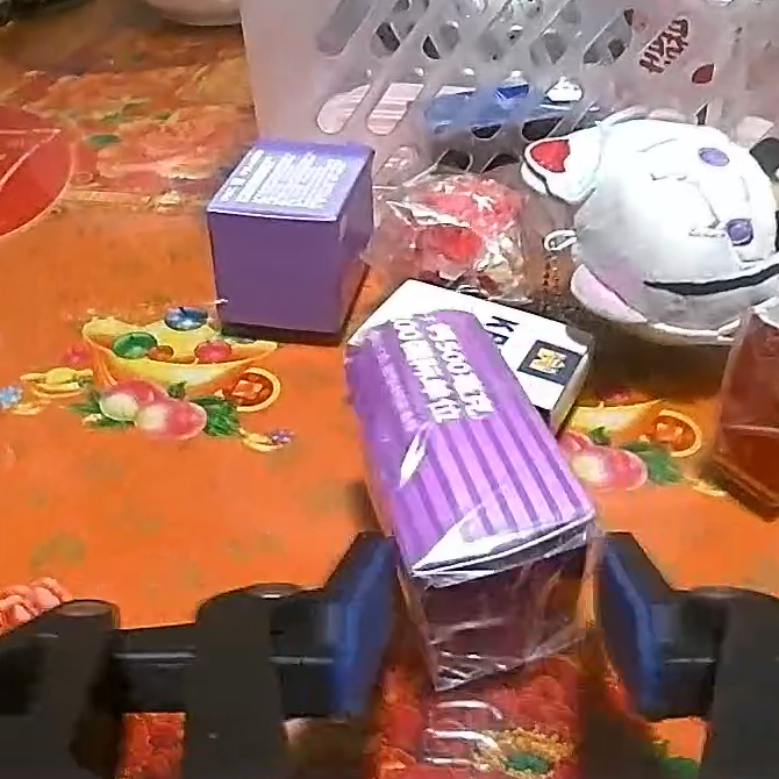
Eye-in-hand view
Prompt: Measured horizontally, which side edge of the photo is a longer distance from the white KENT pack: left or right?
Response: left

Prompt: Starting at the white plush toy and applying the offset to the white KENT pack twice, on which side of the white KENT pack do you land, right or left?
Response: left

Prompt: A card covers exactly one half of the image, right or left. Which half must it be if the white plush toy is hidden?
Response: right

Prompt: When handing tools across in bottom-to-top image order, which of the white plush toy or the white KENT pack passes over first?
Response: the white KENT pack

